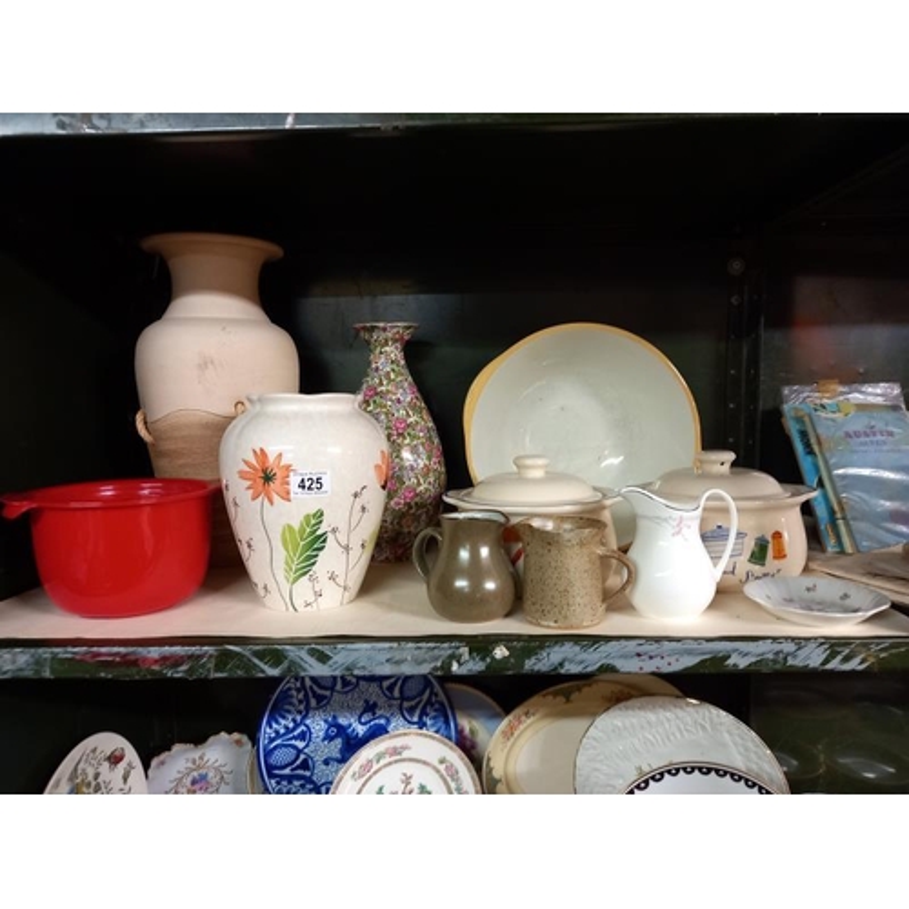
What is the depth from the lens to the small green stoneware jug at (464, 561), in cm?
66.8
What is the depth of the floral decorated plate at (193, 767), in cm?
95.9
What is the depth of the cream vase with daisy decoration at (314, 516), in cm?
68.9
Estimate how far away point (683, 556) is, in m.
0.67
